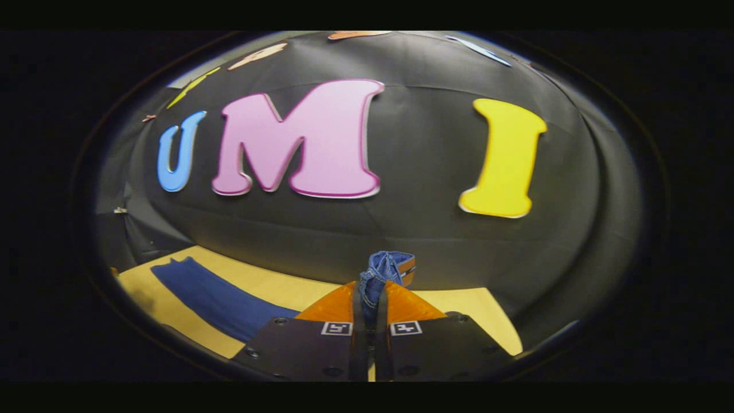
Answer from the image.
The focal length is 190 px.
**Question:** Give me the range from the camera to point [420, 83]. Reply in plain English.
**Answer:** Roughly 27.5 cm from the viewpoint.

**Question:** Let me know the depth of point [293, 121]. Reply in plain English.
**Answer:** Point [293, 121] sits about 31.0 cm away.

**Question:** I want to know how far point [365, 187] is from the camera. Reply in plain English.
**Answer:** 34.1 cm.

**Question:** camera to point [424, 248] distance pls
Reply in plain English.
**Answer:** Looks like 38.8 cm.

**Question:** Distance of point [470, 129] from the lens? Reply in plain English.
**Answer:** I'd say 29.0 cm.

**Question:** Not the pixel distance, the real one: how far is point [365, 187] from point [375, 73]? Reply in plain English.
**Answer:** It's about 28.1 cm.

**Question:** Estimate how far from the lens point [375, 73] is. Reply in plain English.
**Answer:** 27.1 cm.

